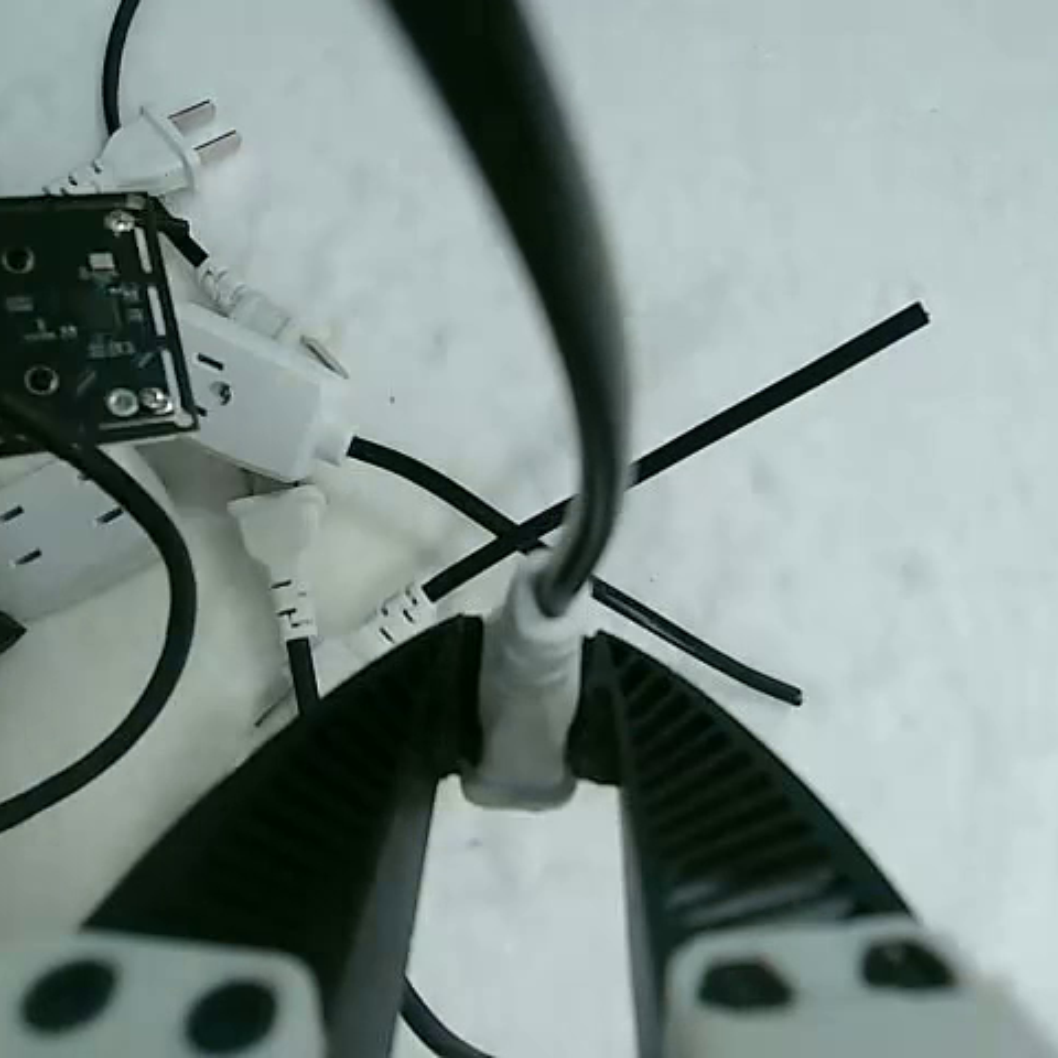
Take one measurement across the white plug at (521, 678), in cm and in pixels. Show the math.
Real size ≈ 1.3 cm
Edge pixels: (479, 676), (580, 683)
Apparent size = √((580 - 479)² + (683 - 676)²) = 101 px
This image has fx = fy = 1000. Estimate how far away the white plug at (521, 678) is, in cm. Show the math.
Distance = focal length × real size / apparent size = 1000 × 1.3 / 101 = 12.9 cm
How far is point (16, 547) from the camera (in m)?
0.246
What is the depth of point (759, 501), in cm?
26.5
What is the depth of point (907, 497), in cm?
26.5
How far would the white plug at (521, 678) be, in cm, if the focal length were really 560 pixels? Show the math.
Distance = focal length × real size / apparent size = 560 × 1.3 / 101 = 7.2 cm
